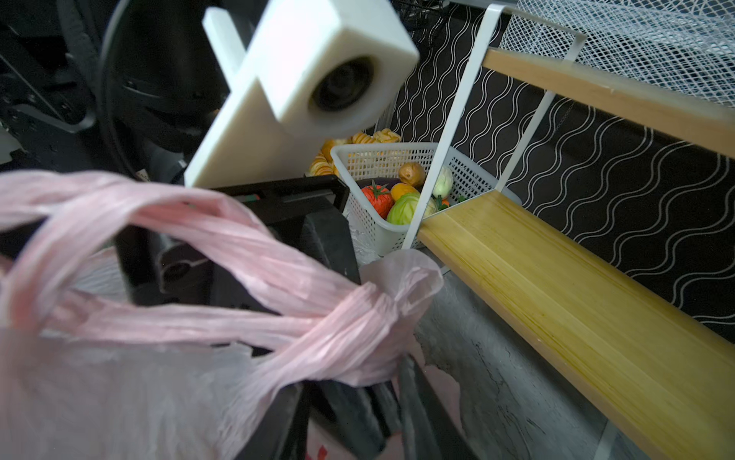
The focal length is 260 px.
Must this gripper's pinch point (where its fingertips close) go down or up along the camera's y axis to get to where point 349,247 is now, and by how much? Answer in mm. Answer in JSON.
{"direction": "up", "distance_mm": 41}

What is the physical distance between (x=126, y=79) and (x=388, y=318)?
144mm

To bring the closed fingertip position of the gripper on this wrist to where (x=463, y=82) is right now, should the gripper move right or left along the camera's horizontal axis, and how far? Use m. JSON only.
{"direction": "right", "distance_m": 0.094}

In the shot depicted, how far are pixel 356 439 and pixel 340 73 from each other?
9.6 centimetres

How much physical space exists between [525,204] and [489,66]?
1.432ft

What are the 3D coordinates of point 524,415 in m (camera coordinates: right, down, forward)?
(0.221, 0.233, 0.331)

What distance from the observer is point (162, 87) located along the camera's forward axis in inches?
4.58

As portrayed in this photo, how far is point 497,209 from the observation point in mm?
371

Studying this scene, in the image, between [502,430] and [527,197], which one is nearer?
[502,430]

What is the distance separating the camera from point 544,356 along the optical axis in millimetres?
220

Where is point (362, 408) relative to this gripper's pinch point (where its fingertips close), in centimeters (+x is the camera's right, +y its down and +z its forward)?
(0.4, 0.3, -1.5)

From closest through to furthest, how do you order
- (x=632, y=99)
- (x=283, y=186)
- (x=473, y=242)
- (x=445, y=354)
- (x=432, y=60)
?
1. (x=283, y=186)
2. (x=632, y=99)
3. (x=473, y=242)
4. (x=445, y=354)
5. (x=432, y=60)

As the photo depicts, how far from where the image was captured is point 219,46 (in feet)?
0.231

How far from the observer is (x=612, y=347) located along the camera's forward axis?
23.0 centimetres

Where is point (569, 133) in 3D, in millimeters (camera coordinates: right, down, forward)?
(392, -154, 466)

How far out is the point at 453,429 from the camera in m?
0.061

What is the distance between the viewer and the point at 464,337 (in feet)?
1.301

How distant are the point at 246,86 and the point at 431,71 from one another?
0.772 meters

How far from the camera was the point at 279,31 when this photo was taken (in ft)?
0.183

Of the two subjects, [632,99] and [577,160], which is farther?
[577,160]

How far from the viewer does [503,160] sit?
574mm

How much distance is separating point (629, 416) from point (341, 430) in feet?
0.795

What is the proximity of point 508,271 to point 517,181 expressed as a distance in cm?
35.9

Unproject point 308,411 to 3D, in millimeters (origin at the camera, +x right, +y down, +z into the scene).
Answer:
(-15, 58, 85)

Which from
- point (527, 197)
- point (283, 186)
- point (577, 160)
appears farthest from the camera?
point (527, 197)

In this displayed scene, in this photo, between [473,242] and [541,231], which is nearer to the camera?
[473,242]

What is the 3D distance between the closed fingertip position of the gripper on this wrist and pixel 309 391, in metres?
0.016
